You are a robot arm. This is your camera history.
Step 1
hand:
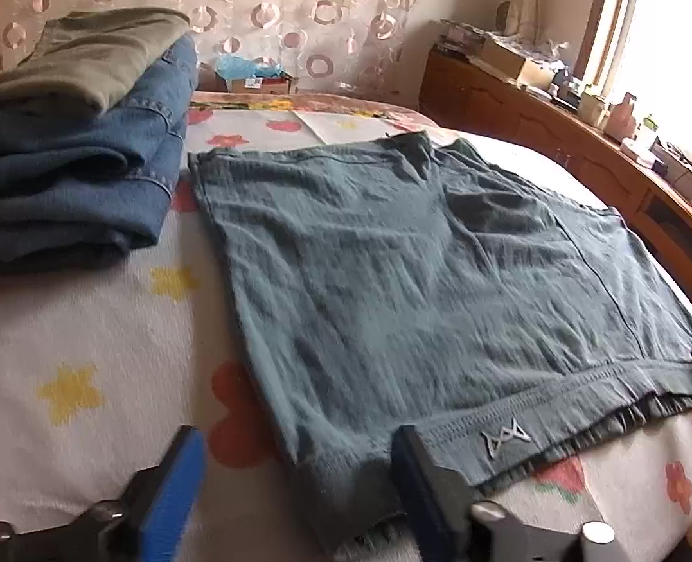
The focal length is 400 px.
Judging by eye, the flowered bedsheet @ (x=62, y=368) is 0.12 m from the camera.
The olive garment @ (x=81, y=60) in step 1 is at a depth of 0.14 m.
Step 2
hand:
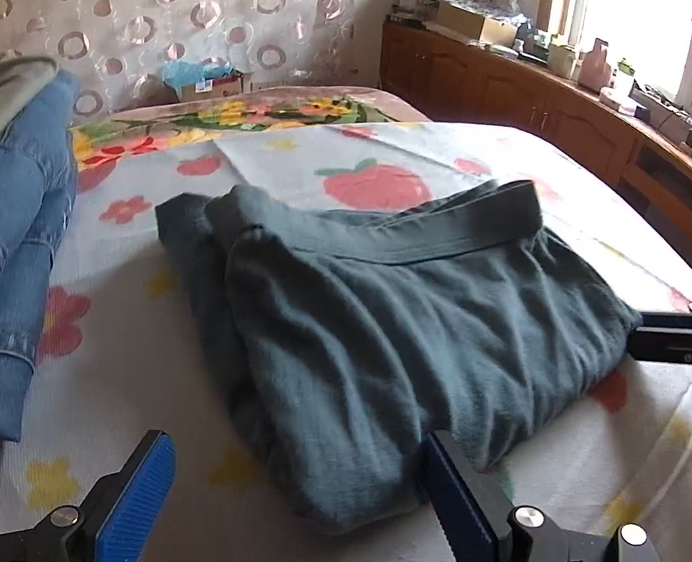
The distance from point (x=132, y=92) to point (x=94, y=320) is 1.83 m.
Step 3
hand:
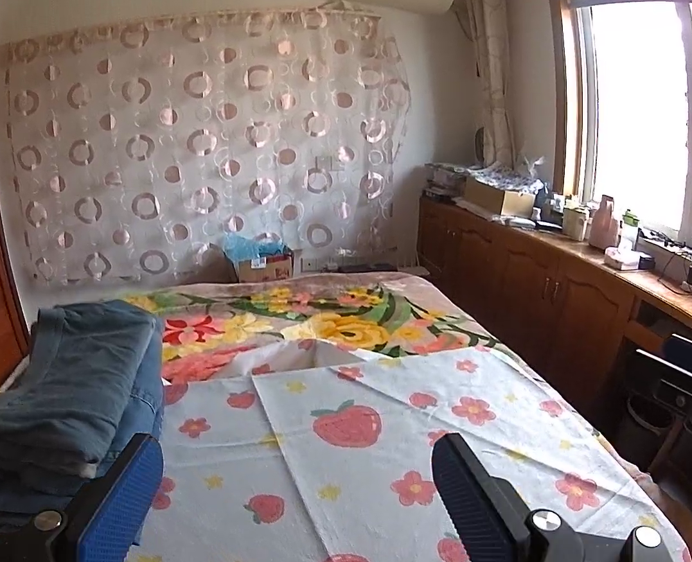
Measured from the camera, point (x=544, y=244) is 1.49 m away.
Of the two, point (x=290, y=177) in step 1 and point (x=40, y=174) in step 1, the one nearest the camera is point (x=40, y=174) in step 1.
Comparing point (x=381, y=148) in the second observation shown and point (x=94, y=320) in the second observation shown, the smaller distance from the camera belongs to point (x=94, y=320) in the second observation shown.
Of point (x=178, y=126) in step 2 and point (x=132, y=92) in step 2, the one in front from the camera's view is point (x=178, y=126) in step 2.
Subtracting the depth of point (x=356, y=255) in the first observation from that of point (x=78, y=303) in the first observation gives -0.05 m.
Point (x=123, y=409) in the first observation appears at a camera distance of 0.12 m.
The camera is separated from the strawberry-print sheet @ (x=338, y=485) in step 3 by 0.32 m.
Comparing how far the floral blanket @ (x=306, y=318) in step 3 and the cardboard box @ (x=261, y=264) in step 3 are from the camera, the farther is the cardboard box.
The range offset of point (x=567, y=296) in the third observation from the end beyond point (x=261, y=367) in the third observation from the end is 0.10 m.
